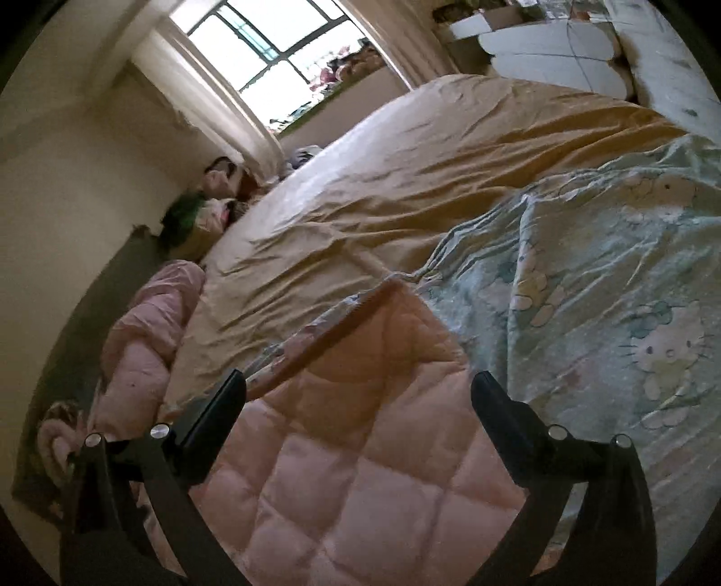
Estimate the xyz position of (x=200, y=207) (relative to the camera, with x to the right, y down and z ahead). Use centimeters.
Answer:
(-111.2, -62.9, 165.4)

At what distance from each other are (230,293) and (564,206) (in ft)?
2.822

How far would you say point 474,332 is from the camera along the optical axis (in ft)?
0.792

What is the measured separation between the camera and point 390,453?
21.7 centimetres

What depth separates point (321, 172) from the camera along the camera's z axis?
97.7 centimetres

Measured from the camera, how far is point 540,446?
0.183 feet

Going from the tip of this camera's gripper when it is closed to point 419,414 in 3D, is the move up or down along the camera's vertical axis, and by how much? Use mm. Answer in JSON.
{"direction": "down", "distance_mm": 66}

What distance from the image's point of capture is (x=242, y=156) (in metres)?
2.030

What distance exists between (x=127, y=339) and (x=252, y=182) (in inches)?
66.95

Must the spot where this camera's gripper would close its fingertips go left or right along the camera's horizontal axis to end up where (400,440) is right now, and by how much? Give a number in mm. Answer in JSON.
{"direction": "right", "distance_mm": 36}

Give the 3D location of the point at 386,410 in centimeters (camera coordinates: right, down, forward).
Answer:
(2.6, 10.8, 24.5)

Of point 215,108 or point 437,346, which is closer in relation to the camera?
point 437,346

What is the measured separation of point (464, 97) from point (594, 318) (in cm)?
77.1

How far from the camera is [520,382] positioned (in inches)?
7.18

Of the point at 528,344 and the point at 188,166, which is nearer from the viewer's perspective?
the point at 528,344

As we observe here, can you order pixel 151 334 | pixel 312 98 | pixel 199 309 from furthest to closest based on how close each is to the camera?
pixel 312 98, pixel 199 309, pixel 151 334

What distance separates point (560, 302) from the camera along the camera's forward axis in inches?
7.86

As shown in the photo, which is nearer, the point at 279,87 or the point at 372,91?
the point at 372,91

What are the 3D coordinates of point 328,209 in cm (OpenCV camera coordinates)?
(-7.5, -21.5, 66.4)

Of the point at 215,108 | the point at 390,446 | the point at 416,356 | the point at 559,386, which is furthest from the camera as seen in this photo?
the point at 215,108

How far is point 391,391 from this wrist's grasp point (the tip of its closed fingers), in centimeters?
14.0

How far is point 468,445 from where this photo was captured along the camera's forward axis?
0.181 metres

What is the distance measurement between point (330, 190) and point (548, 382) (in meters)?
0.719

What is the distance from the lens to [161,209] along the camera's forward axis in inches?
77.42

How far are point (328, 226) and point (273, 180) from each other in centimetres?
174.9

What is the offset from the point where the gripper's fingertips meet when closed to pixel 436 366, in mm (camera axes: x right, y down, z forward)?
(70, 27, 110)

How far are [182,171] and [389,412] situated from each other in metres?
2.955
